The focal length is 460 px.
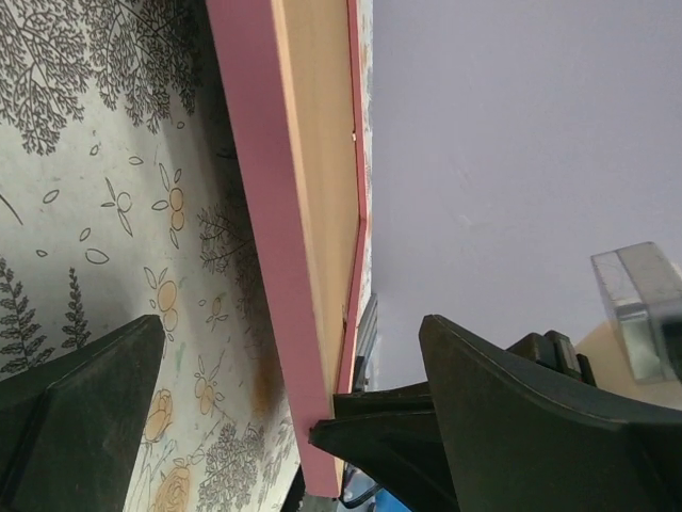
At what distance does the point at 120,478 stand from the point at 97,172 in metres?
0.084

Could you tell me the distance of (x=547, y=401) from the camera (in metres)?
0.079

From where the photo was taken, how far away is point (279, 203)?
170mm

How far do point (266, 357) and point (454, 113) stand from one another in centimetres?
59.0

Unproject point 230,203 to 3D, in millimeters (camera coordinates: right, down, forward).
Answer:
(-54, -26, 218)

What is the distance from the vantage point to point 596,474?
0.065 metres

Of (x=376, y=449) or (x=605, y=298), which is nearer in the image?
(x=605, y=298)

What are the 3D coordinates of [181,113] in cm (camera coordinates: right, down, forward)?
(-6.1, -5.4, 17.0)

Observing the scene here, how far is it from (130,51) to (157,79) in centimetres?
1.5

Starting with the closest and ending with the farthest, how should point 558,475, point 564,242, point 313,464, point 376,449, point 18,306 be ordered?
point 558,475
point 18,306
point 376,449
point 313,464
point 564,242

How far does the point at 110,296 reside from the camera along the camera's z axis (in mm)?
135

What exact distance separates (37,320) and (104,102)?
65 millimetres

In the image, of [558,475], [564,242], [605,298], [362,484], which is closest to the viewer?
[558,475]

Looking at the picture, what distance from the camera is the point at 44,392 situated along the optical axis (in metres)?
0.076

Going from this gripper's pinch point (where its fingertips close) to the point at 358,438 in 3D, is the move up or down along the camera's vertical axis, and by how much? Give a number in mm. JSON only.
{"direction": "down", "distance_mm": 74}

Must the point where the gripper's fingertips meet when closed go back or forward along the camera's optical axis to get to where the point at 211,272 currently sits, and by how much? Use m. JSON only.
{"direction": "forward", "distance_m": 0.052}

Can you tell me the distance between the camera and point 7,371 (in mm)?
100

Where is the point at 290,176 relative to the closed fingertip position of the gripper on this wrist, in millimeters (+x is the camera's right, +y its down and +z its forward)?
(-3, -49, 16)

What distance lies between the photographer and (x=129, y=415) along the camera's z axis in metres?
0.112

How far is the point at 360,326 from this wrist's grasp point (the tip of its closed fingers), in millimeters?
545

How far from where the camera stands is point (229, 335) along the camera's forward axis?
222mm

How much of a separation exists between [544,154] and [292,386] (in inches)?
25.43

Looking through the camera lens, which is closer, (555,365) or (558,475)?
(558,475)

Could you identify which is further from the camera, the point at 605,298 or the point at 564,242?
the point at 564,242

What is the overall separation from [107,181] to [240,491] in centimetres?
18.7

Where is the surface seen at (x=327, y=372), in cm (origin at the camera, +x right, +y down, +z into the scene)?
(-0.7, 6.0, 23.5)

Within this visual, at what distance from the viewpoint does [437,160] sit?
0.766 metres
